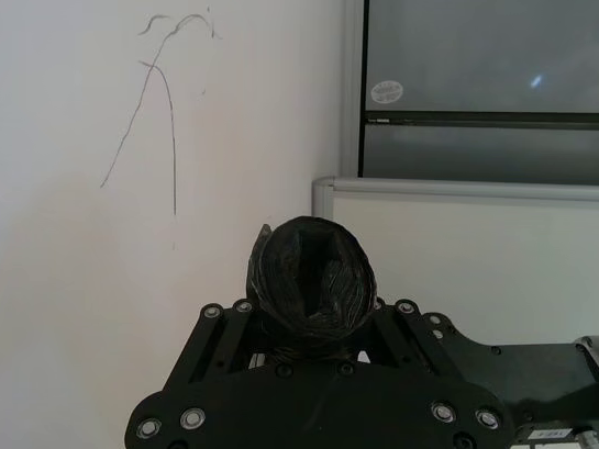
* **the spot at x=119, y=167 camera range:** 0.275 m.
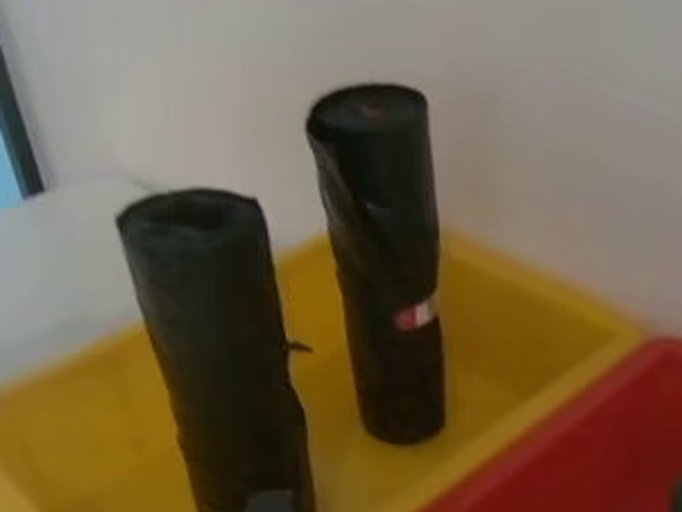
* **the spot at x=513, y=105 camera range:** 0.402 m.
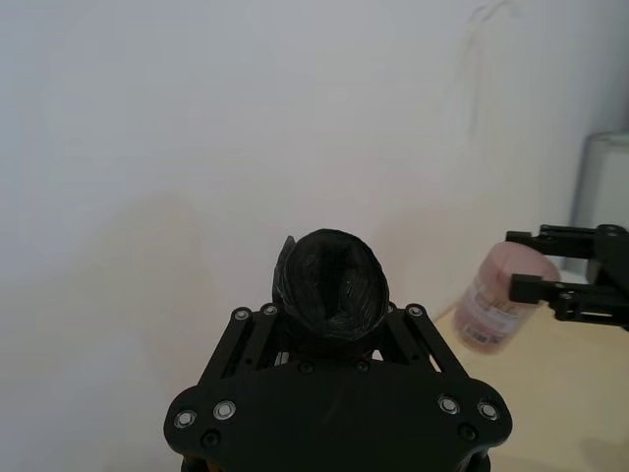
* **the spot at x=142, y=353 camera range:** 0.252 m.
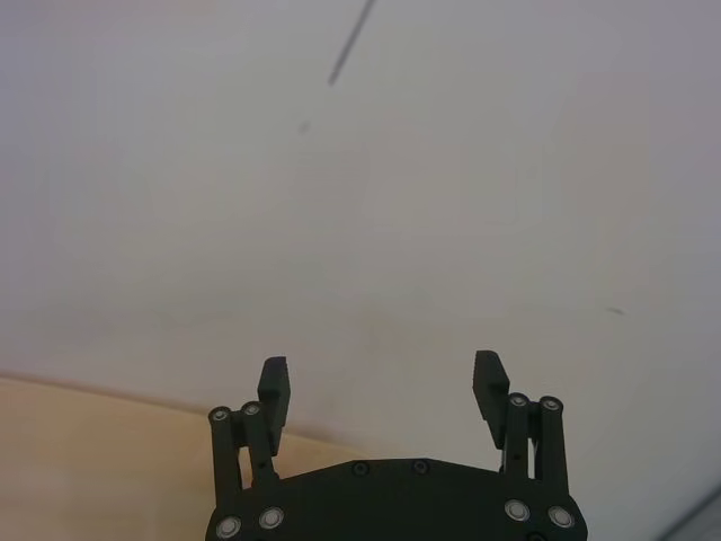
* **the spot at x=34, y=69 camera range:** 0.191 m.
